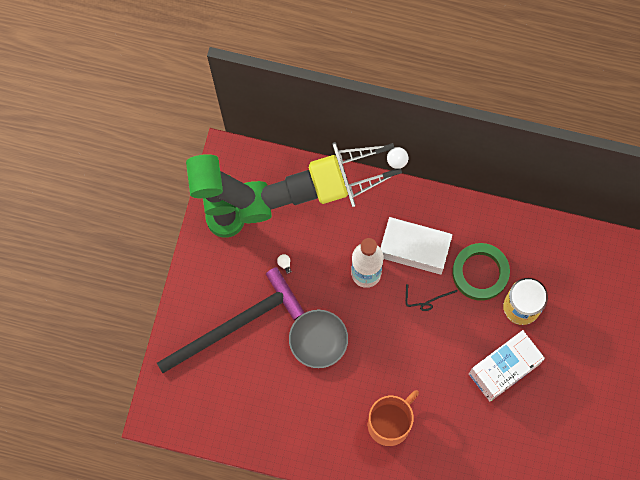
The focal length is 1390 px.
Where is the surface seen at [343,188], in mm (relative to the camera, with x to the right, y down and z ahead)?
(44, -95, 2568)

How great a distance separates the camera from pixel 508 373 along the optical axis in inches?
104.57

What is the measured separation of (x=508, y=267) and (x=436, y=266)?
0.149 m

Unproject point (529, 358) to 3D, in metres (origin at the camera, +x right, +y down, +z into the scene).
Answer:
(0.402, 0.228, 2.662)

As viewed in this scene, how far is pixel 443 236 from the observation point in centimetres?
275.1

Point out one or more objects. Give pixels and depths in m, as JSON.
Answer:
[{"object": "hammer", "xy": [239, 321], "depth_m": 2.744}]

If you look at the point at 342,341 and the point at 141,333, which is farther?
the point at 141,333

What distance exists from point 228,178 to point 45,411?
1.136 m

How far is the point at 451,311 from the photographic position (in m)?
2.769

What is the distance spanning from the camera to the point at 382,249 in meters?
2.746

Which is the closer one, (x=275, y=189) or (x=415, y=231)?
(x=275, y=189)

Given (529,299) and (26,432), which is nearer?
(529,299)

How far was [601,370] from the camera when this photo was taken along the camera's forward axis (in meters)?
2.736

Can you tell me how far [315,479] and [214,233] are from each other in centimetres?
53.1

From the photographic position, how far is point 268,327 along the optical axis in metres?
2.766

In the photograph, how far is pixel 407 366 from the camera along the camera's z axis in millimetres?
2743

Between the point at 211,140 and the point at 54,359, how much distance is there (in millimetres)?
872

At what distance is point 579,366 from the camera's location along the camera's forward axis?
2739 millimetres
